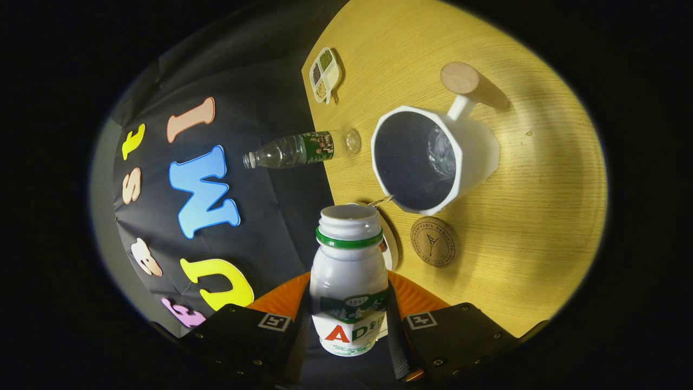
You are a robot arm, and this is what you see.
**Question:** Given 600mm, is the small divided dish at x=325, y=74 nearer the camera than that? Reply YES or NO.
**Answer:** YES.

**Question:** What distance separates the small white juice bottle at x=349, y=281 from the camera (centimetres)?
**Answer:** The small white juice bottle at x=349, y=281 sits about 9.3cm away.

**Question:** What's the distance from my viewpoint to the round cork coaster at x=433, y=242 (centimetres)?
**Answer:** Maybe 21.6cm.

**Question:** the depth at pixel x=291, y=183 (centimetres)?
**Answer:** That's 61.3cm.

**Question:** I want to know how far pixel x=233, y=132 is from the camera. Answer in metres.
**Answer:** 0.537m, roughly.

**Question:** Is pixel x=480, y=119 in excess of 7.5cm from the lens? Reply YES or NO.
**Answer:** YES.

